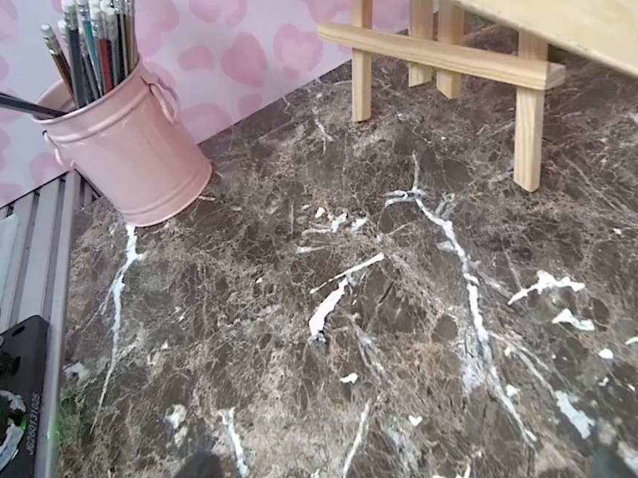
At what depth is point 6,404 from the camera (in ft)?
1.205

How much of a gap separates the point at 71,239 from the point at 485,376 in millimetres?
417

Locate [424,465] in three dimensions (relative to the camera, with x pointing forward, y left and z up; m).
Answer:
(0.246, -0.054, -0.103)

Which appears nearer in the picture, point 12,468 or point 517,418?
point 517,418

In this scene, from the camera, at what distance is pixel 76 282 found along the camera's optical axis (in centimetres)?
46.5

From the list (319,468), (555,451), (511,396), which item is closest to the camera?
(555,451)

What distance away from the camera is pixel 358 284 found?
33.5 centimetres

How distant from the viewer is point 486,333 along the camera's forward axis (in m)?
0.274

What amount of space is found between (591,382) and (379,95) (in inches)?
12.53

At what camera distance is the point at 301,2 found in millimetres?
574

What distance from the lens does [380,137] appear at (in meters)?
0.428

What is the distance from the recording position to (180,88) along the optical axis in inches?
23.33

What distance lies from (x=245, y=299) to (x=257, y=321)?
0.080 feet

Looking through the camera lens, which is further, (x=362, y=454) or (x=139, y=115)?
(x=139, y=115)

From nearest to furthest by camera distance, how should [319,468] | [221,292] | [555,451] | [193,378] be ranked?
[555,451], [319,468], [193,378], [221,292]

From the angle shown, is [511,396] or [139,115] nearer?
[511,396]

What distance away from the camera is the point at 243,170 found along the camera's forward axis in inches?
18.80

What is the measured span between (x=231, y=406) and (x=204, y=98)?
391 mm

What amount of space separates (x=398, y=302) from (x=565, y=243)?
11.0 centimetres

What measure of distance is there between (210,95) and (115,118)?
0.211m

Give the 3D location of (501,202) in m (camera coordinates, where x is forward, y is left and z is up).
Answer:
(0.327, -0.128, 0.024)

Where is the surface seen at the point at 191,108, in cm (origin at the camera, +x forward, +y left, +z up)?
(60.9, 14.6, 14.7)

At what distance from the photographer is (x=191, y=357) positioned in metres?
0.356
